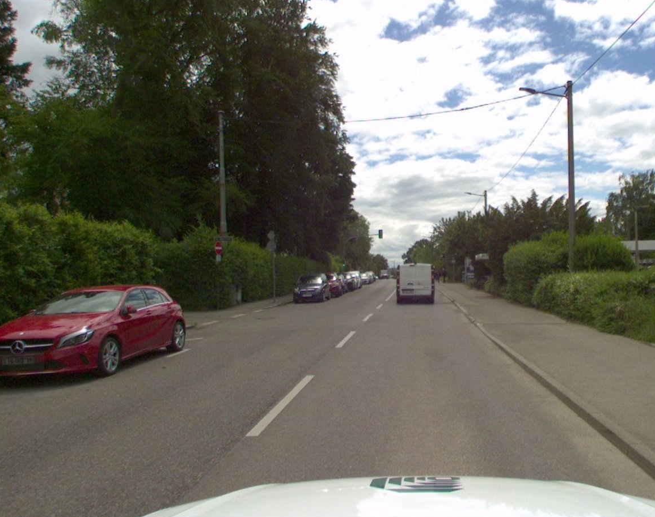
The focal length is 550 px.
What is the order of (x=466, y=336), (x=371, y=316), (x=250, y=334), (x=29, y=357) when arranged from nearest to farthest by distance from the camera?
1. (x=29, y=357)
2. (x=466, y=336)
3. (x=250, y=334)
4. (x=371, y=316)

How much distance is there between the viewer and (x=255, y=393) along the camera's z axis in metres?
7.18

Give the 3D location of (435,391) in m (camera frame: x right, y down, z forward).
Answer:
(1.40, 1.67, 6.82)

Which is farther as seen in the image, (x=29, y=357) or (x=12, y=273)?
(x=12, y=273)

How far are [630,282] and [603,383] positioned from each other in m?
8.71

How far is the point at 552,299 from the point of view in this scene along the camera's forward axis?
18.3 meters

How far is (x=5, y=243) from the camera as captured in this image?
13078mm

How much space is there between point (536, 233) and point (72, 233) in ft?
72.8

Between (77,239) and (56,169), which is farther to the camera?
(56,169)

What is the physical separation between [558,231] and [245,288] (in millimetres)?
16683

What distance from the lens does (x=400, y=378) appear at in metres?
7.76

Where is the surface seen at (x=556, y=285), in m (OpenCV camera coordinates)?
(7.76, 0.88, 17.56)

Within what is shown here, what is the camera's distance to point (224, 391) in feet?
24.4

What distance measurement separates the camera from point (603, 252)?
19.9 m

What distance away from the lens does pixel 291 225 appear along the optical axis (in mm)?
45906

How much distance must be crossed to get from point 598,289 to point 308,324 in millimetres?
8397

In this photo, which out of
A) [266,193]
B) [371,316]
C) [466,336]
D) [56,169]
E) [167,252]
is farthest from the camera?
[266,193]

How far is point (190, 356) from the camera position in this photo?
1111 cm

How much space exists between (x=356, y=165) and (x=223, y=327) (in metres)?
42.2

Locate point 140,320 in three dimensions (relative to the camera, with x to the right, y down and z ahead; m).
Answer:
(-3.23, 1.11, 10.41)

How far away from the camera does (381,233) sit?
65.5 m

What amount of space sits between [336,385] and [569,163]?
1792 centimetres

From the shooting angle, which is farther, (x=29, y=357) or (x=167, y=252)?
(x=167, y=252)
